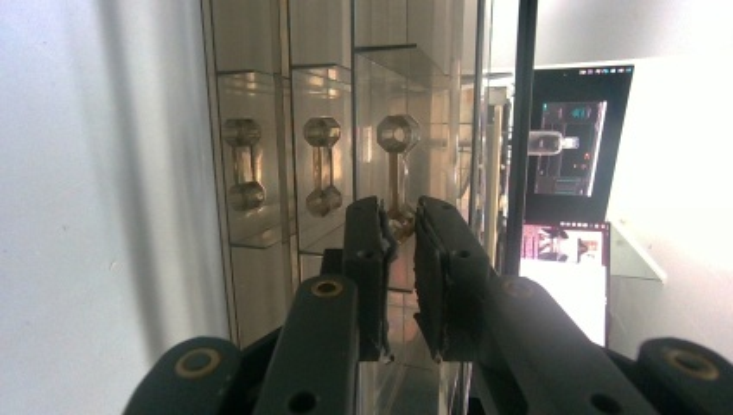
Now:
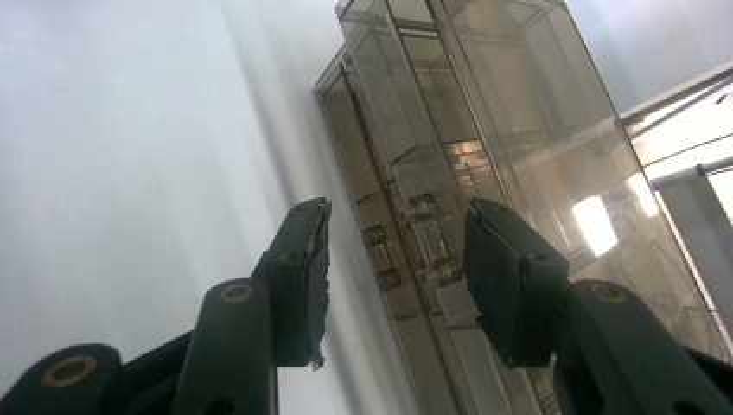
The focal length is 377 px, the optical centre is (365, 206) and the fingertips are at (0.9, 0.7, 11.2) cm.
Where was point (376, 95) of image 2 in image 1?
out of view
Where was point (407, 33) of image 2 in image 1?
out of view
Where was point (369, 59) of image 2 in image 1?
out of view
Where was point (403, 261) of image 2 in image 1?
[274, 176]
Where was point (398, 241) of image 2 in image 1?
[276, 149]
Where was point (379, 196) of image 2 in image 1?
[268, 79]
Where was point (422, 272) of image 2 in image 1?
[302, 197]
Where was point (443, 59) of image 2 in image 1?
out of view
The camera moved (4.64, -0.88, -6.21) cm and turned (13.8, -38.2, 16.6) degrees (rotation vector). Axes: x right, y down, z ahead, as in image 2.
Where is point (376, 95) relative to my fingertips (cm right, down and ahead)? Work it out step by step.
Same point in image 1: out of view, so can't triangulate
Estimated depth ≈ 19.1 cm
Right of the camera = (x − centre x) × depth ÷ focal length = (376 − 365) × 19.1 ÷ 377 = 0.6 cm
Down from the camera = (y − centre y) × depth ÷ focal length = (95 − 206) × 19.1 ÷ 377 = -5.6 cm
Offset = (right, down, depth) − fingertips = (0.6, -5.6, 19.1) − (0.9, 0.7, 11.2) = (-0.3, -6.3, 7.9) cm
Between the fingers? no
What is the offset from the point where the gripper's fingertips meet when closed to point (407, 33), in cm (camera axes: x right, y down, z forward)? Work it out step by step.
Same point in image 1: out of view, so can't triangulate
Estimated depth ≈ 16.7 cm
Right of the camera = (x − centre x) × depth ÷ focal length = (407 − 365) × 16.7 ÷ 377 = 1.9 cm
Down from the camera = (y − centre y) × depth ÷ focal length = (33 − 206) × 16.7 ÷ 377 = -7.7 cm
Offset = (right, down, depth) − fingertips = (1.9, -7.7, 16.7) − (0.9, 0.7, 11.2) = (1.0, -8.4, 5.5) cm
Between the fingers? no
